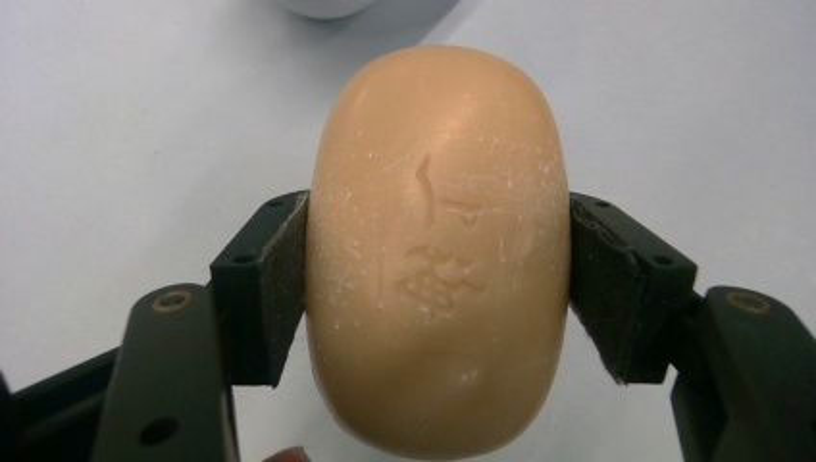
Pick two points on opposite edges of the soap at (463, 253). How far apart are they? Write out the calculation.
Physical size ≈ 5.4 cm
Opposite edges: (306, 253), (568, 253)
Apparent size = 568 - 306 = 262 px
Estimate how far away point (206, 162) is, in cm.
19.4
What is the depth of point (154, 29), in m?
0.203
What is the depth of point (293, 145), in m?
0.196
